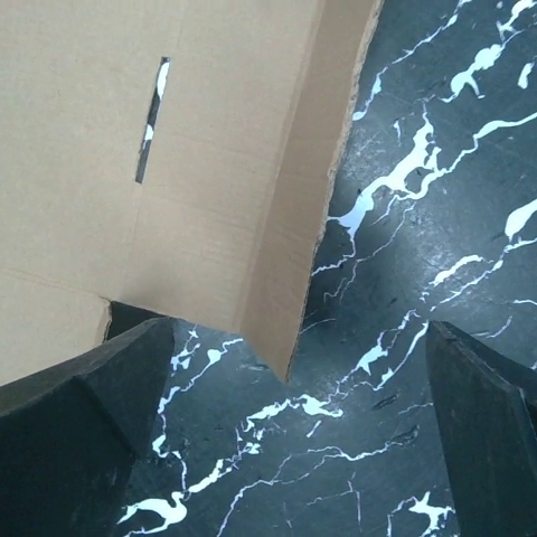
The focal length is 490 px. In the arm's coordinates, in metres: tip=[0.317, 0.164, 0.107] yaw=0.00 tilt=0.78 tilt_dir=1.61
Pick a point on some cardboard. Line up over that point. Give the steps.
Cardboard: at (8, 229)
Going straight down, the gripper lands at: (309, 291)
Error right in the image ≈ -0.151 m
Error up in the image ≈ 0.031 m
Image right, in the arm's axes = (cos(yaw), sin(yaw)) = (cos(0.00), sin(0.00)) = (1.000, 0.000)
Image up, in the arm's axes = (-sin(yaw), cos(yaw)) = (0.000, 1.000)
Move = error right * image right + error up * image up = -0.151 * (1.000, 0.000) + 0.031 * (0.000, 1.000) = (-0.151, 0.031) m
Target = tip + move = (0.317, 0.164) + (-0.151, 0.031) = (0.166, 0.195) m
Length of the move = sqrt((-0.151)^2 + 0.031^2) = 0.154 m
Lined up before the move (within 0.02 m)? 0.154 >= 0.02, so no
